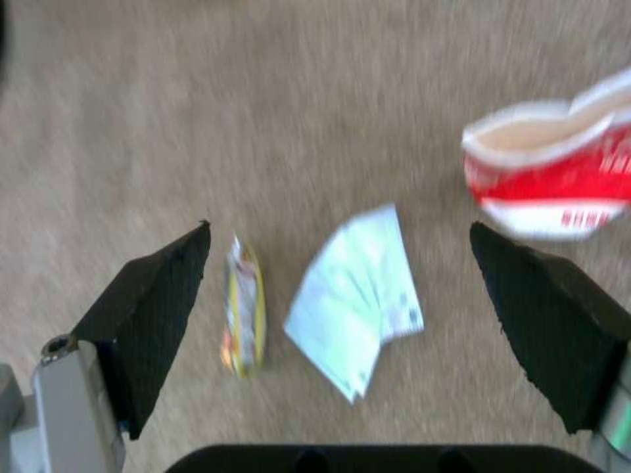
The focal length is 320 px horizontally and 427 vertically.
Please tell me whether the surface at (222,243) or the surface at (515,412) is farther from the camera.

the surface at (222,243)

What's the length of the vector from the surface at (120,257) to the surface at (78,236)?

8.0 cm

Need the closer of the surface at (78,236) and the surface at (520,194) to the camera.

the surface at (520,194)

Quick check: how far is the surface at (49,322) from the surface at (520,194)?

53.3 cm

What depth would a depth sensor at the camera report for the surface at (49,322)?

40.0 cm

Estimate the distance between the camera and the surface at (120,257).

39.3 cm

Please determine how far apart the surface at (364,236) and the surface at (222,243) are.

15.9 cm

For this image, determine the depth of the surface at (364,236).

30.2 cm

